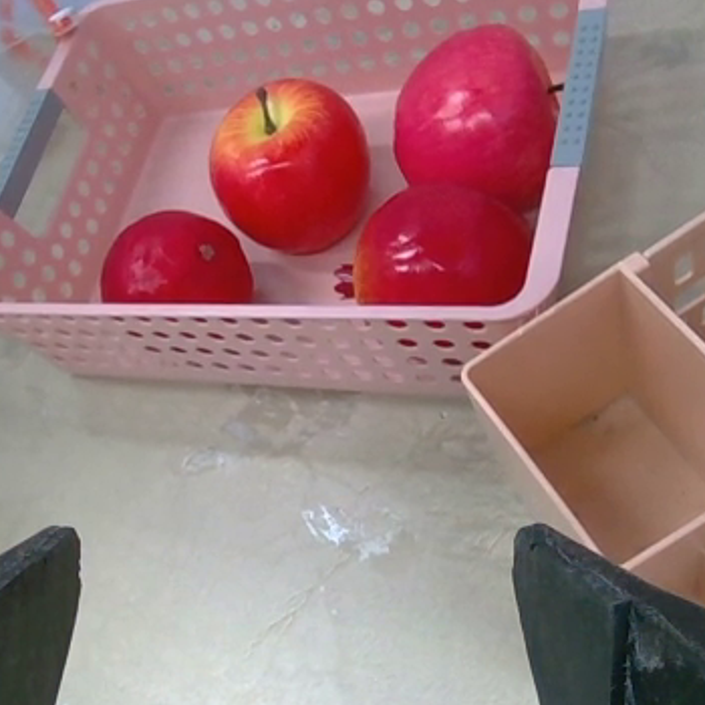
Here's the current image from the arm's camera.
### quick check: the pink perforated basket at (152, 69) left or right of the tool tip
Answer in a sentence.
Relative to the gripper, the pink perforated basket at (152, 69) is on the left.

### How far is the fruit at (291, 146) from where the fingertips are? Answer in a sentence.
Right now, the fruit at (291, 146) is 0.266 meters from the gripper tips.

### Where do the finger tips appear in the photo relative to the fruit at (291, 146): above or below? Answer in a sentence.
The finger tips appear below the fruit at (291, 146) in the photo.

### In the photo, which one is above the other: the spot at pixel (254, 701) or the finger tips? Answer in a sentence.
In the photo, the finger tips are above the spot at pixel (254, 701).

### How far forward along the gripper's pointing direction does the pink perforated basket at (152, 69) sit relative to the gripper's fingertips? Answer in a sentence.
Counting only the direction the gripper points, the pink perforated basket at (152, 69) is ahead of the jaw tips by 0.403 meters.

